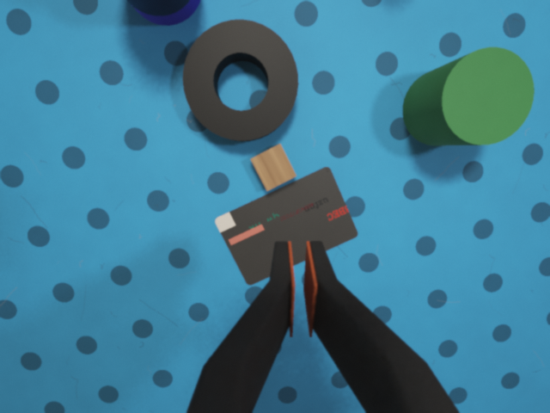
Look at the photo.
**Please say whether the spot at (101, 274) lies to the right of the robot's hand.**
no

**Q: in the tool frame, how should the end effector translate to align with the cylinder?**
94 millimetres right, then 43 millimetres up

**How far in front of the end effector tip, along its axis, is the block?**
98 millimetres

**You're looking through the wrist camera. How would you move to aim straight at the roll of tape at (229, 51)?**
32 millimetres left, then 63 millimetres up

